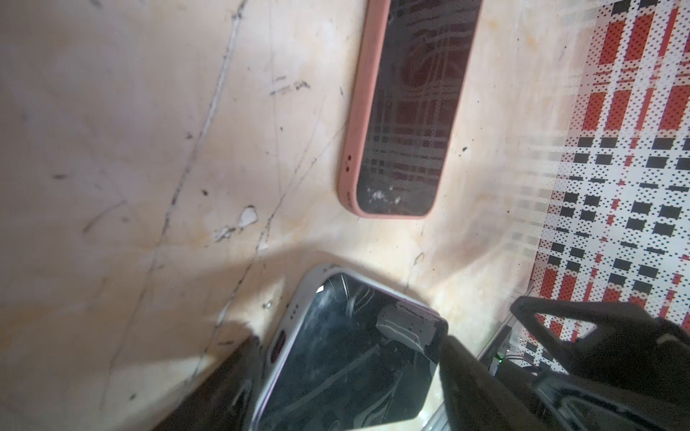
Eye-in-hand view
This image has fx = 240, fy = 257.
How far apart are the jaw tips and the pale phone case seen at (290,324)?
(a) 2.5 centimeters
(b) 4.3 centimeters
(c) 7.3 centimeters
a
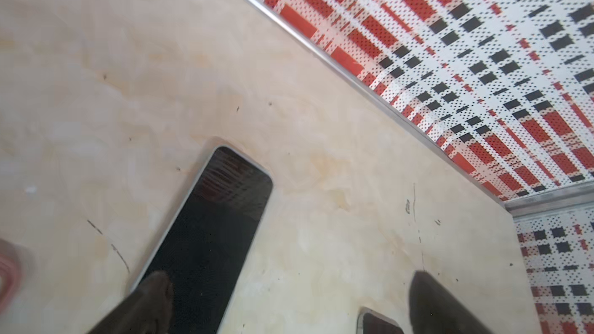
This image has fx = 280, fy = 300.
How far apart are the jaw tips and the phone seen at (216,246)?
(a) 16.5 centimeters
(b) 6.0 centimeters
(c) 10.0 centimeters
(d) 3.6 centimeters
a
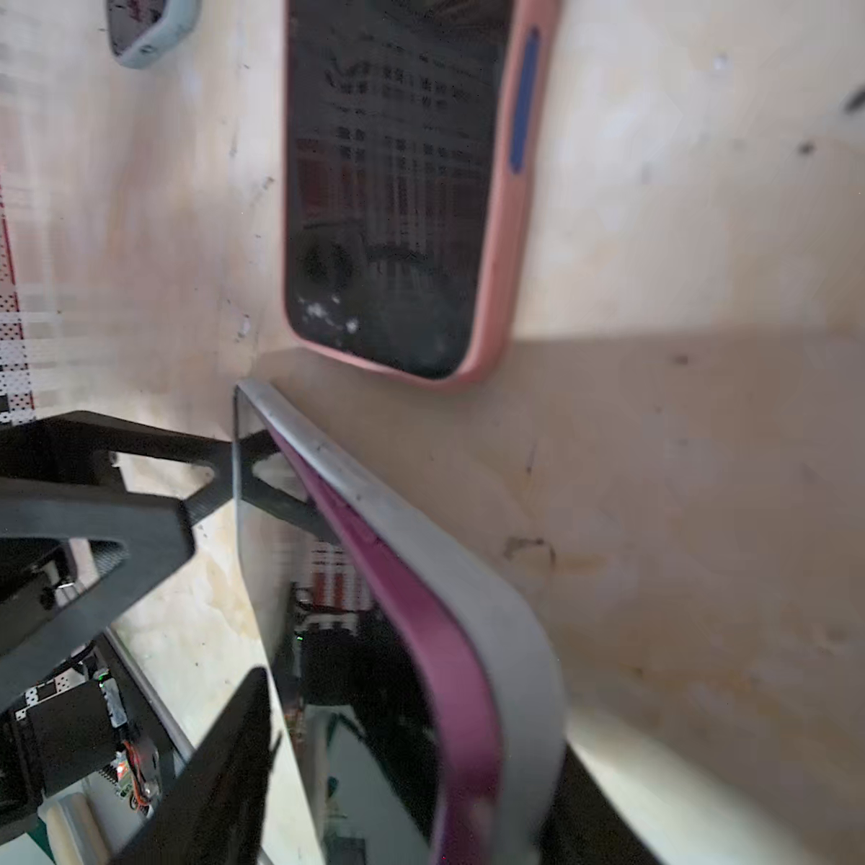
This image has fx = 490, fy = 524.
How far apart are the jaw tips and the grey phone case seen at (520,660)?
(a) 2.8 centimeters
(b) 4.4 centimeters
b
